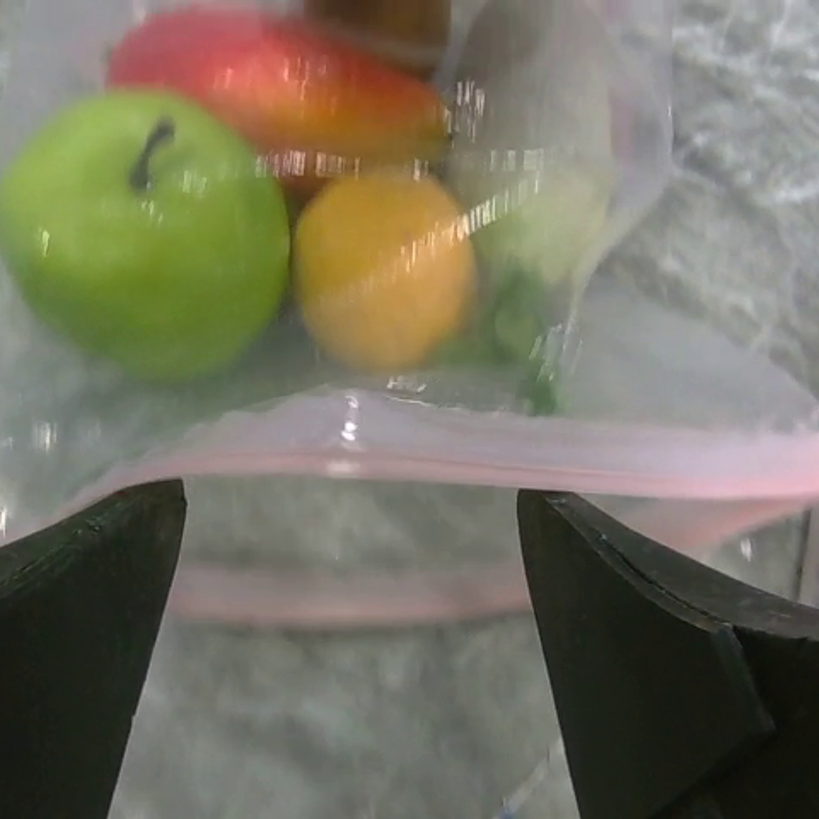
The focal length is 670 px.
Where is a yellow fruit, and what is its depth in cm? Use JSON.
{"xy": [383, 246], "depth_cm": 21.0}
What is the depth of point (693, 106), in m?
0.288
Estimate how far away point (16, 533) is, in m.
0.207
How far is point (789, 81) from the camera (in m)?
0.300
